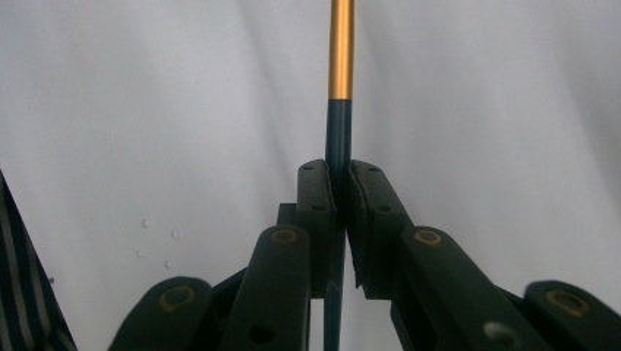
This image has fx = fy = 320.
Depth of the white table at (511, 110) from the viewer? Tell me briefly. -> About 0.150 metres.
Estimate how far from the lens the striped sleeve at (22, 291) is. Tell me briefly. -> Maybe 0.151 metres.
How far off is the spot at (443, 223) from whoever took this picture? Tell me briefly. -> Roughly 0.152 metres.
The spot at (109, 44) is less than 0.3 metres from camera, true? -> yes
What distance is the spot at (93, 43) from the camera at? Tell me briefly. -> Looks like 0.148 metres.
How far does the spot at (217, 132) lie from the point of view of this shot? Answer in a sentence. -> The depth is 0.150 metres.
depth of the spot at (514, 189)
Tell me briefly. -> Roughly 0.151 metres from the viewpoint.
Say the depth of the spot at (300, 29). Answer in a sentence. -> It's 0.149 metres away.
